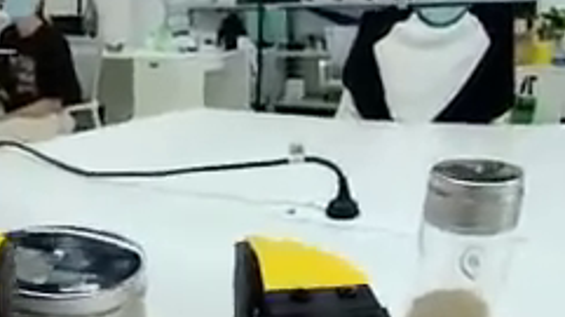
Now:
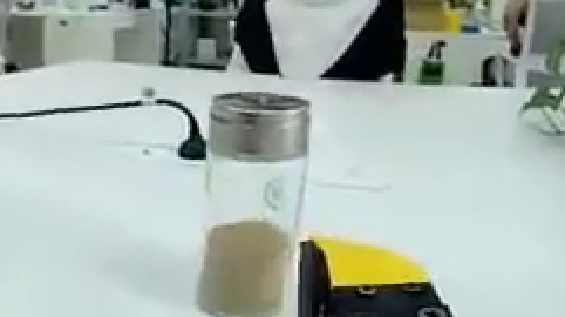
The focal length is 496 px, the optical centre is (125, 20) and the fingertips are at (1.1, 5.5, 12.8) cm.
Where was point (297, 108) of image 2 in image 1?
[515, 177]
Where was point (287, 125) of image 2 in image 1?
[507, 198]
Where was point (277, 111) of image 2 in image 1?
[497, 183]
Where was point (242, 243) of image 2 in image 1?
[441, 313]
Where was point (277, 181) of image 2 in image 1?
[476, 250]
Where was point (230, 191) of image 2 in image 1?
[429, 261]
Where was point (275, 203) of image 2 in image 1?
[472, 271]
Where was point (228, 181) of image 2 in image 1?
[429, 252]
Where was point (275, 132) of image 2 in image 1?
[495, 205]
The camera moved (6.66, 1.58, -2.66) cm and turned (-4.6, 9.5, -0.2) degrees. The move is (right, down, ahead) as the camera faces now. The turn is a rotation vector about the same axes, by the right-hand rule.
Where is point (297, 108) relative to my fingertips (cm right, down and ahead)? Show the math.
Match in image 1: (515, 177)
Lens distortion: too large to triangulate
Estimated depth ≈ 23.4 cm
Right of the camera ≈ 8.6 cm
Down from the camera ≈ 4.4 cm
From the fingertips = (right, down, depth) - fingertips = (8.6, 4.4, 23.4) - (1.1, 5.5, 12.8) = (7.5, -1.1, 10.6) cm
Between the fingers? no
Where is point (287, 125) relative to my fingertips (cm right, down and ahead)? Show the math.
Match in image 1: (507, 198)
Lens distortion: too large to triangulate
Estimated depth ≈ 22.8 cm
Right of the camera ≈ 7.9 cm
Down from the camera ≈ 5.1 cm
From the fingertips = (right, down, depth) - fingertips = (7.9, 5.1, 22.8) - (1.1, 5.5, 12.8) = (6.8, -0.4, 10.0) cm
Between the fingers? no
